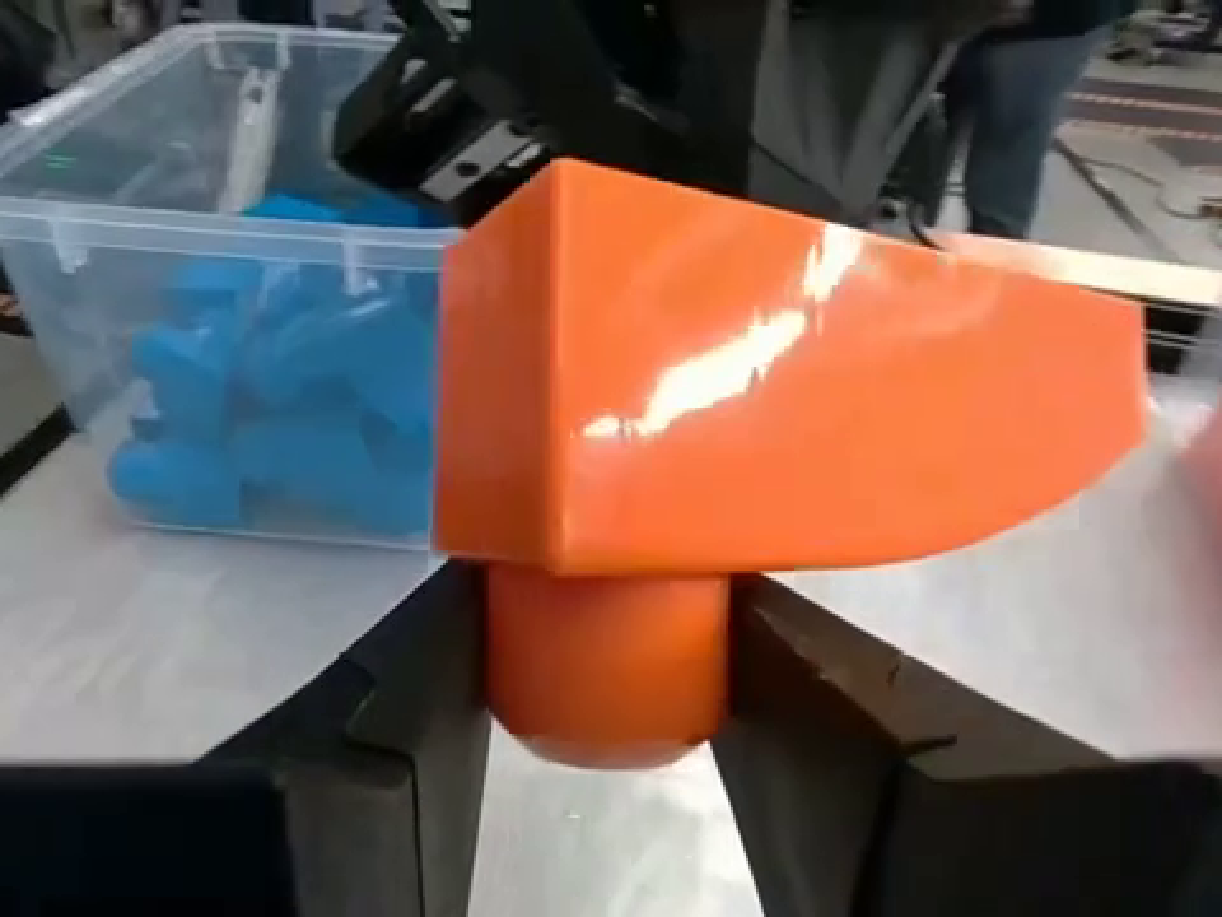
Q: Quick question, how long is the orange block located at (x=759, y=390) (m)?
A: 0.088
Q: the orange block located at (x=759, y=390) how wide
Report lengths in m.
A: 0.035
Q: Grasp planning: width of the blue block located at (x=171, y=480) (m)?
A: 0.054
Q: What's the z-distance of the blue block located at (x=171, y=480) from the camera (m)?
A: 0.330
